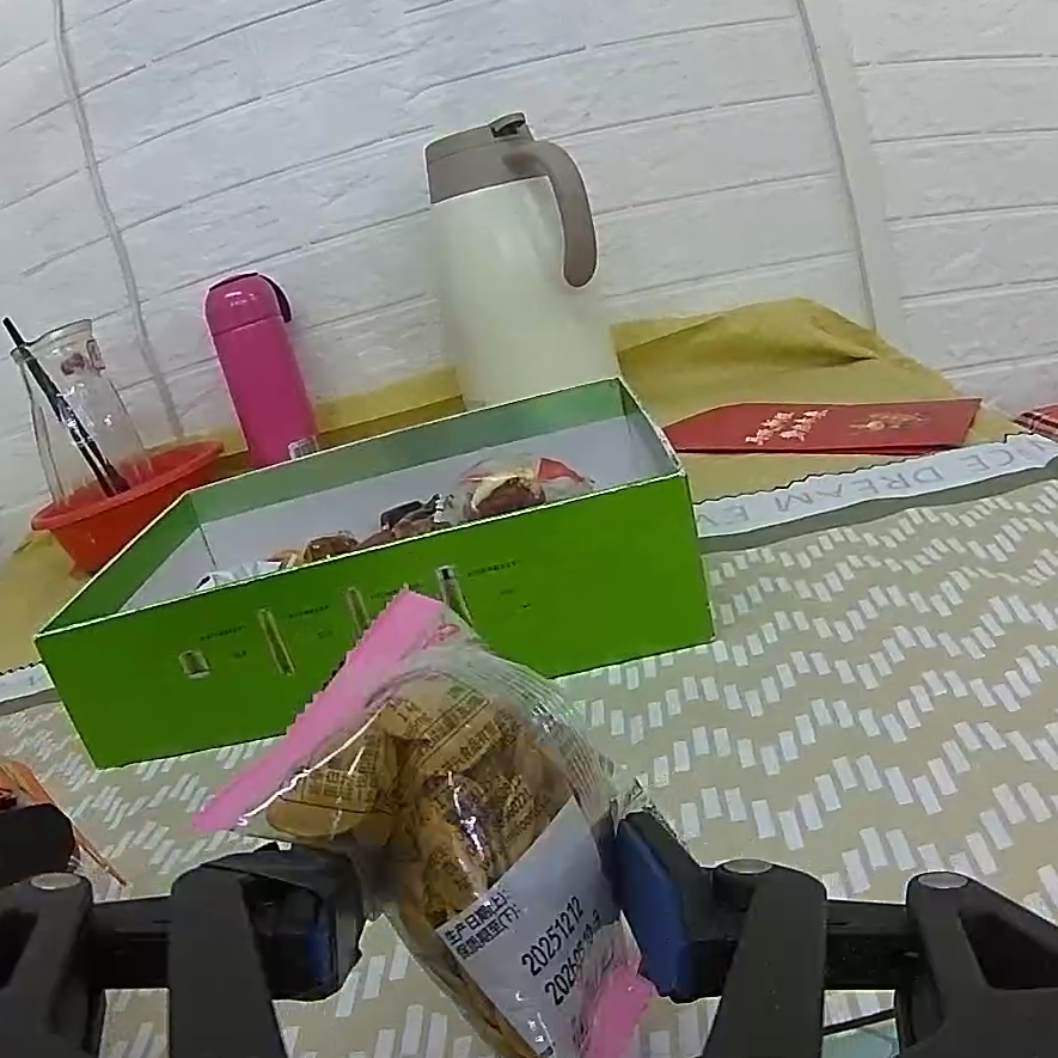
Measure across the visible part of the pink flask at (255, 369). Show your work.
Physical size ≈ 6.3 cm
Opposite edges: (224, 379), (294, 357)
Apparent size = √((294 - 224)² + (379 - 357)²) = 73 px
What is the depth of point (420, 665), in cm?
13.5
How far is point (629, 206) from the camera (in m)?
0.73
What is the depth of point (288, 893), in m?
0.09
